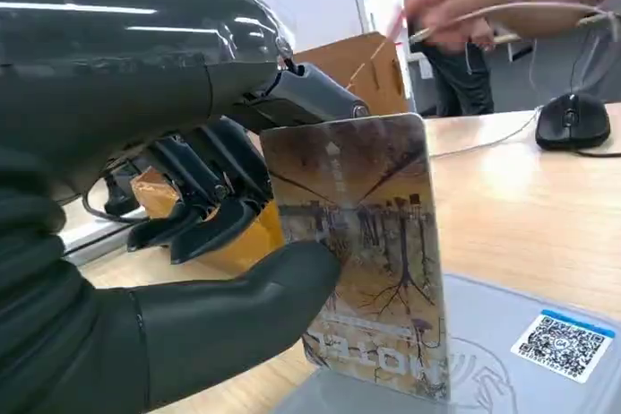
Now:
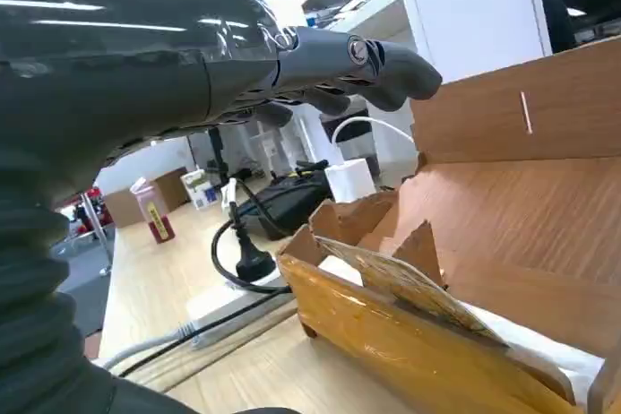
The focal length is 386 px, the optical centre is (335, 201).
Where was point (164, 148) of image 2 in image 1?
hidden
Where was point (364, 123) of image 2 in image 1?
hidden
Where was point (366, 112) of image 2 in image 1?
hidden
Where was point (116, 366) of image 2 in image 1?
out of view
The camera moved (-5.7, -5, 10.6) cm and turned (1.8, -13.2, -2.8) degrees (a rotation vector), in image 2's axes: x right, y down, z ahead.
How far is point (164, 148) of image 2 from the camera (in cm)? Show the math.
In image 1: hidden, so can't triangulate
Depth ≈ 136.0 cm
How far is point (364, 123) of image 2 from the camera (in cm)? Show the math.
In image 1: hidden, so can't triangulate
Depth ≈ 61.4 cm
